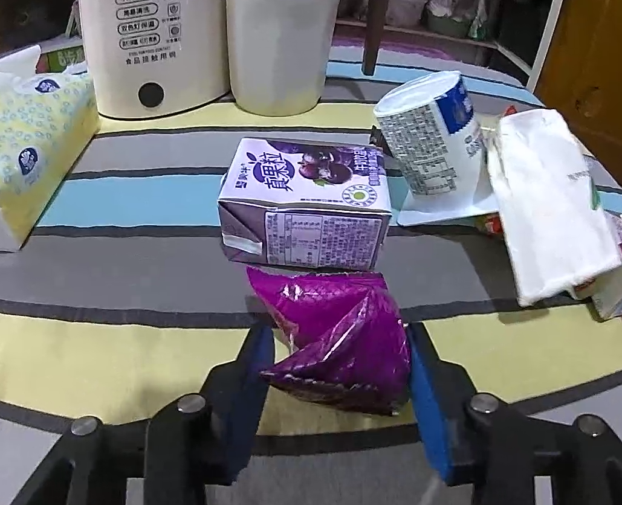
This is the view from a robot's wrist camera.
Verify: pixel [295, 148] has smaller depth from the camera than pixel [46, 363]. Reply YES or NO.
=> NO
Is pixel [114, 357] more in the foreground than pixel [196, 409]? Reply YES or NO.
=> NO
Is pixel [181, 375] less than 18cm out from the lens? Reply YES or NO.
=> YES
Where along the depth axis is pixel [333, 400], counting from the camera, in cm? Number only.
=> 11
